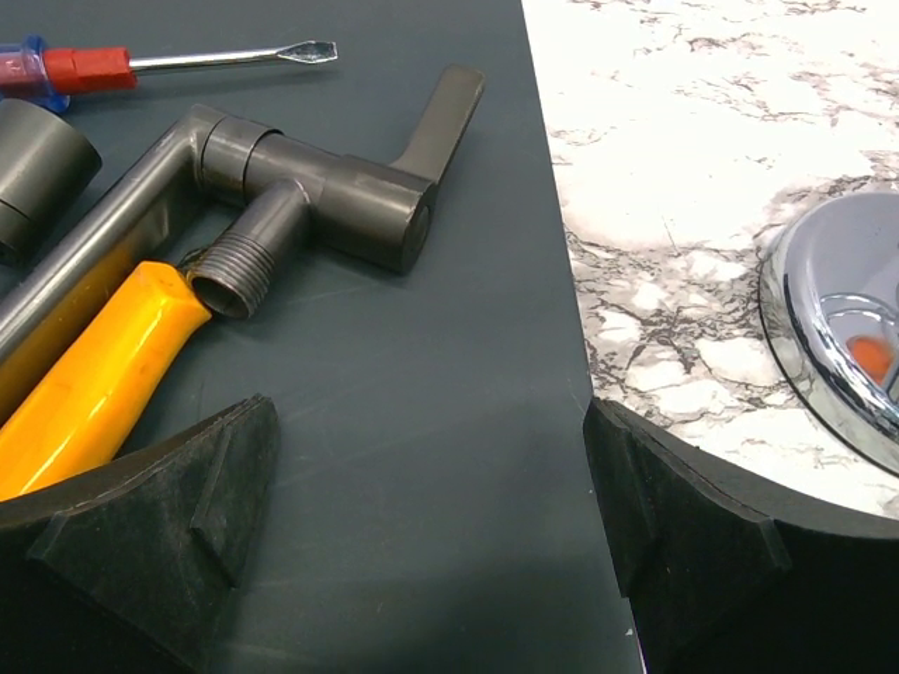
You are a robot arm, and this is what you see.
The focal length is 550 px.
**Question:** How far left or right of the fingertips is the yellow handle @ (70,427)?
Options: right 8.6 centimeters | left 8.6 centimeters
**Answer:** left 8.6 centimeters

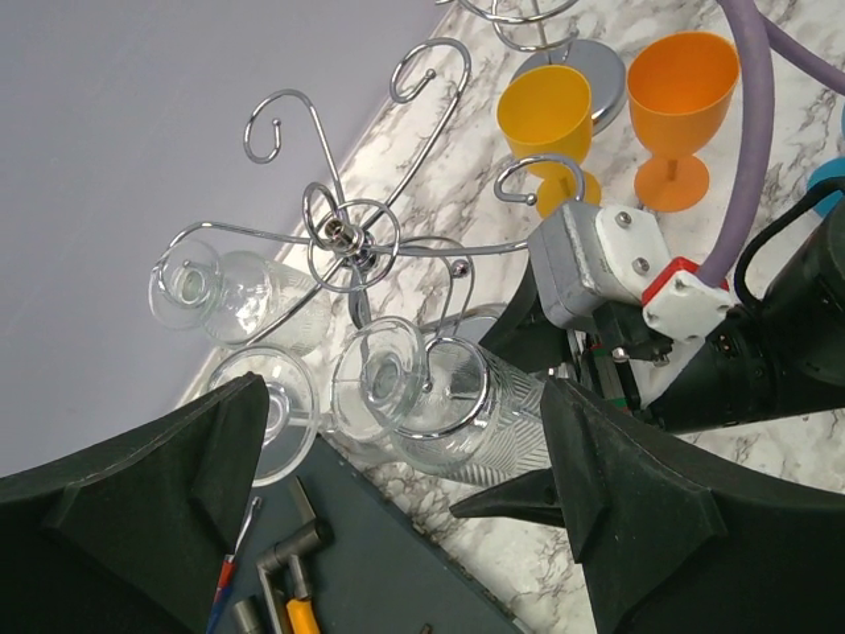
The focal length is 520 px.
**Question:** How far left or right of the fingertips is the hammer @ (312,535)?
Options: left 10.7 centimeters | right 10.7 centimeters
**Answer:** left 10.7 centimeters

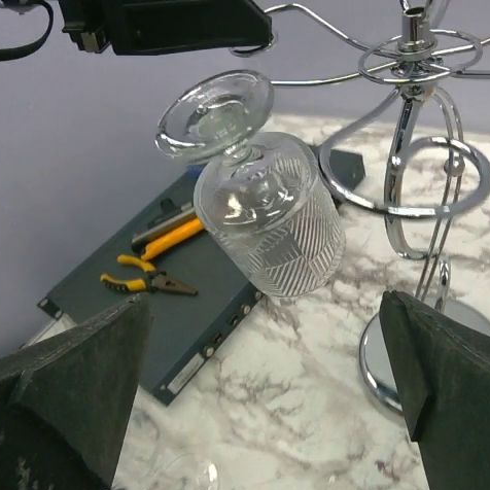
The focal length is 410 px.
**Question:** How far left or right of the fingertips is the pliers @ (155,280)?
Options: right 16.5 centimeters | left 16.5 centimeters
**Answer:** left 16.5 centimeters

